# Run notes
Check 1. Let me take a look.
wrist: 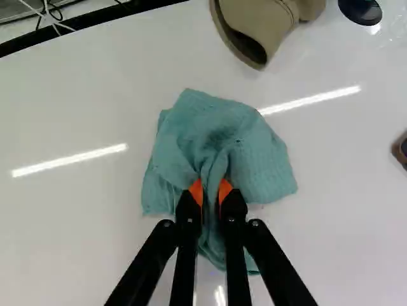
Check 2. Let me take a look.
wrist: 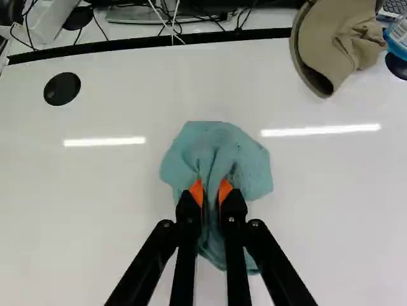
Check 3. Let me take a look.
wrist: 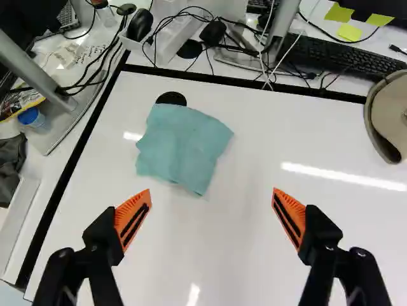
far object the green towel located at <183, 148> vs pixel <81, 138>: pixel <81, 138>
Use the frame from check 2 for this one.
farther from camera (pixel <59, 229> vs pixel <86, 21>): pixel <86, 21>
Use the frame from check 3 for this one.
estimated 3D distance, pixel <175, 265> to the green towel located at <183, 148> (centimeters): 24
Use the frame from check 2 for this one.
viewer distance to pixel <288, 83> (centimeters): 34
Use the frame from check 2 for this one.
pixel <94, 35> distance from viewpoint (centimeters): 37
